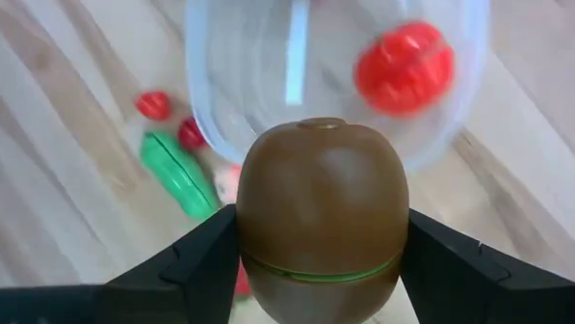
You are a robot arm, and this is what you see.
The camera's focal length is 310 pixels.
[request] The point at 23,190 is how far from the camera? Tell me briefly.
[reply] 0.308 m, roughly.
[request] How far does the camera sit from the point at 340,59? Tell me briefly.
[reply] Approximately 0.218 m.
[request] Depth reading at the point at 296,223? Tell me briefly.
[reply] It's 0.076 m away.
